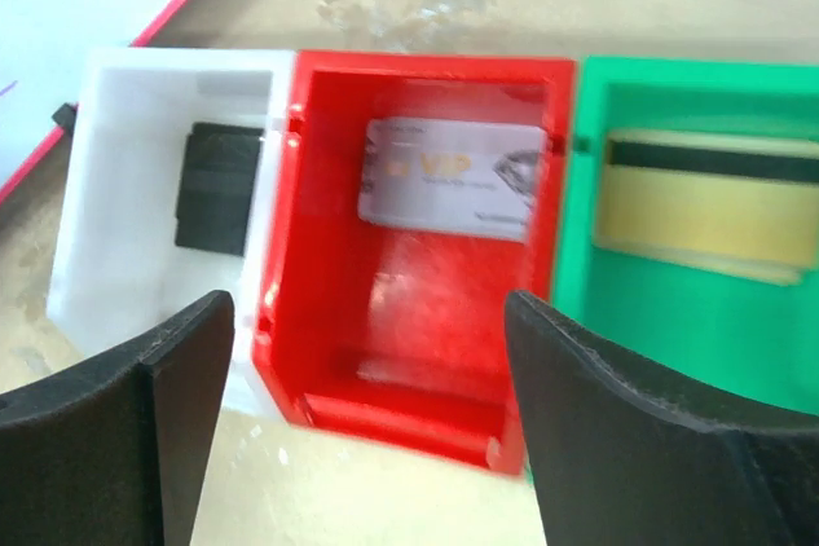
Operator: Determine if the end effector, advanced 200 mm along its pointing direction, would still be short of the silver-grey card located at (452, 174). True or false?
Robot: False
Operator: Determine how far the end effector tips are from the gold card located at (717, 203). (Unit: millimetres) Number only.
Robot: 200
Operator: How far should the hand move laterally to line up with the silver-grey card located at (452, 174), in millimetres? Number only. Use signs: + is right.
Robot: 43
